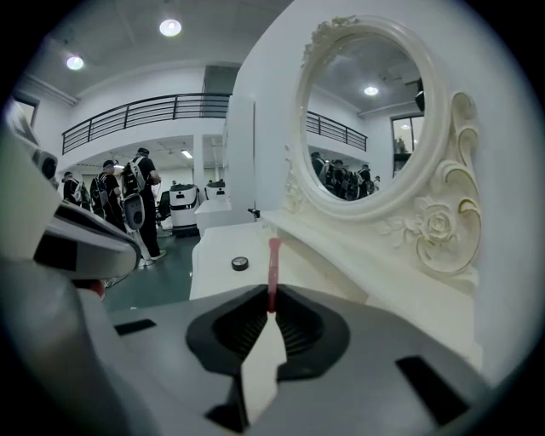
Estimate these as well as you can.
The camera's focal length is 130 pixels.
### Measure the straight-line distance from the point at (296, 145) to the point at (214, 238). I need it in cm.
55.0 cm.

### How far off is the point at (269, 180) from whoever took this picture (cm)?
87.8 cm.

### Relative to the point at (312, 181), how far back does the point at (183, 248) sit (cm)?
151.2 cm.

